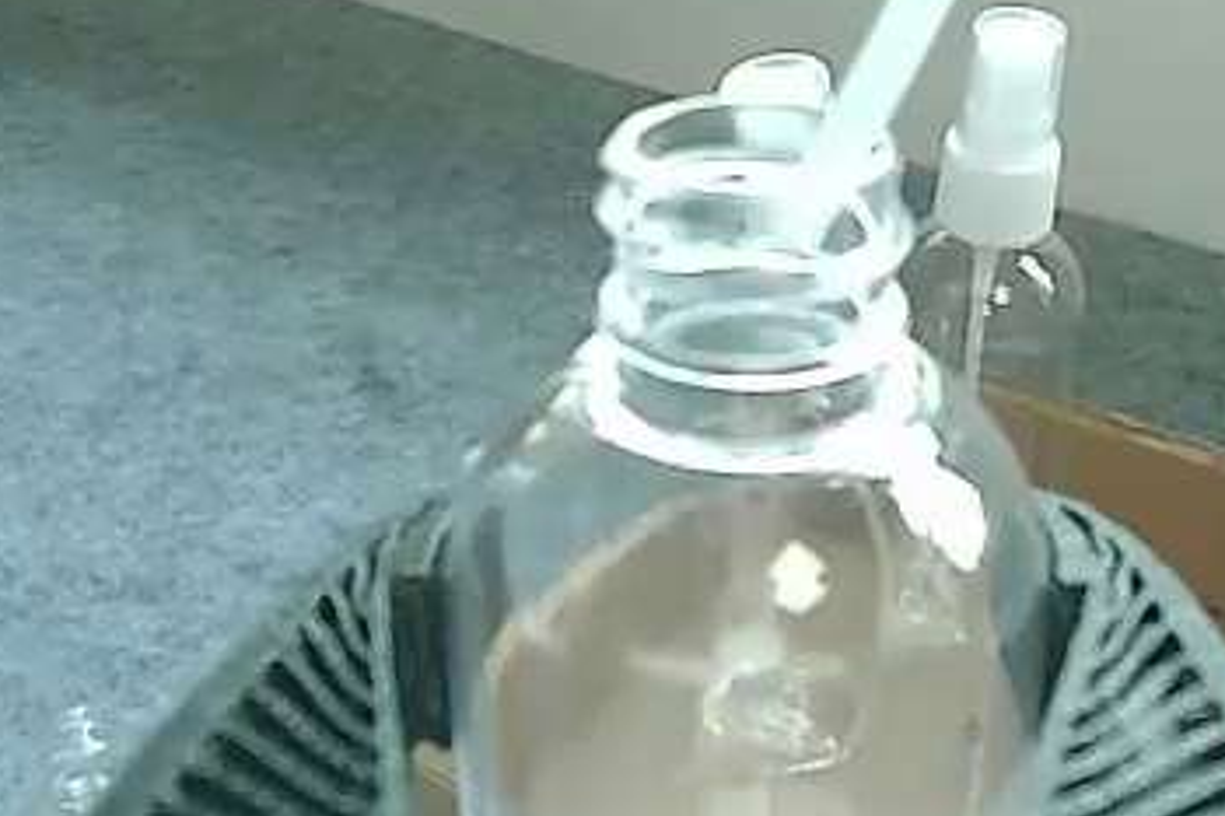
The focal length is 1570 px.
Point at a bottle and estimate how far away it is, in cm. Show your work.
Pixel: (708, 740)
Endpoints: (449, 583), (1044, 583)
Span in the image = 1044 - 449 = 595 px
Physical span ≈ 4.1 cm
Distance from the camera = focal length * physical span / span in the image = 1570 * 4.1 / 595 = 10.8 cm
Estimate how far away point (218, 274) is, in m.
0.452
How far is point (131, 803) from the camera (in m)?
0.086
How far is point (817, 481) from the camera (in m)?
0.103
